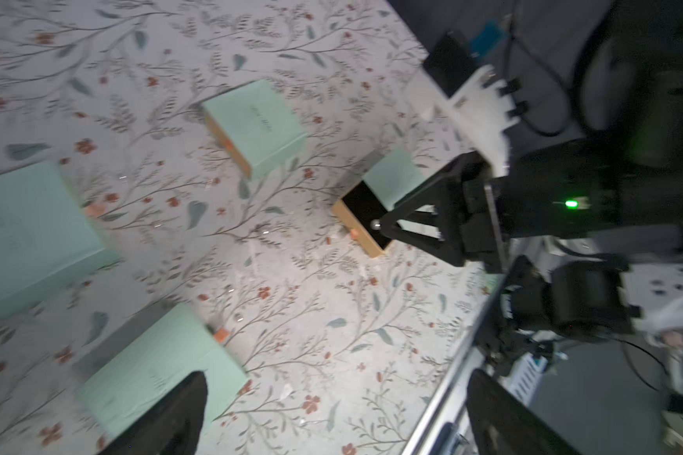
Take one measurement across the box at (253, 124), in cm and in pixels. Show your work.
Real size ≈ 9.5 cm
Edges: (223, 147), (284, 102)
Size in the image = √((284 − 223)² + (147 − 102)²) = 76 px
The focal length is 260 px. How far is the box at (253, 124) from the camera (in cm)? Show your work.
Depth = focal length × real size / size in the image = 260 × 9.5 / 76 = 32.5 cm
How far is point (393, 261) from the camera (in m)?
0.375
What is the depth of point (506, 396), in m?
0.078
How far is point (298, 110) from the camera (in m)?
0.391
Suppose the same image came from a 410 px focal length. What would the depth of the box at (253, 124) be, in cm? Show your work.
Depth = focal length × real size / size in the image = 410 × 9.5 / 76 = 51.2 cm
